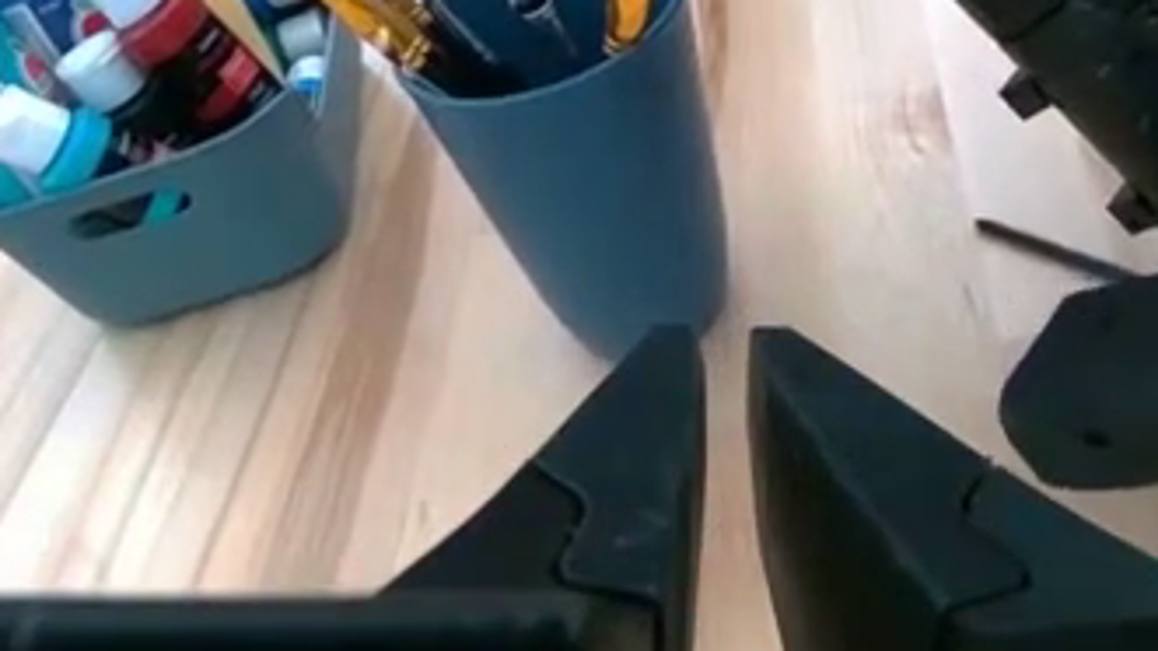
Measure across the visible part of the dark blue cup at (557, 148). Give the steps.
Real size ≈ 7.1 cm
Endpoints: (461, 163), (707, 127)
Apparent size = √((707 − 461)² + (163 − 127)²) = 249 px
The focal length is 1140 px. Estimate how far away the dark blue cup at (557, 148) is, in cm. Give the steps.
Depth = focal length × real size ÷ apparent size = 1140 × 7.1 ÷ 249 = 32.5 cm
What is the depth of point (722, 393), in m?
0.355
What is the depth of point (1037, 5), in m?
0.262
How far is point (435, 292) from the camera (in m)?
0.428
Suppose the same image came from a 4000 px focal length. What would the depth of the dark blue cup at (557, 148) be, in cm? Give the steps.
Depth = focal length × real size ÷ apparent size = 4000 × 7.1 ÷ 249 = 114.1 cm
